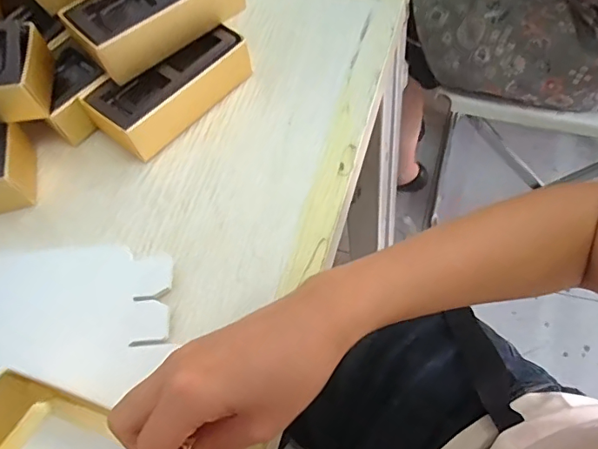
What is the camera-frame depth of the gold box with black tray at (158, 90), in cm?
37.4
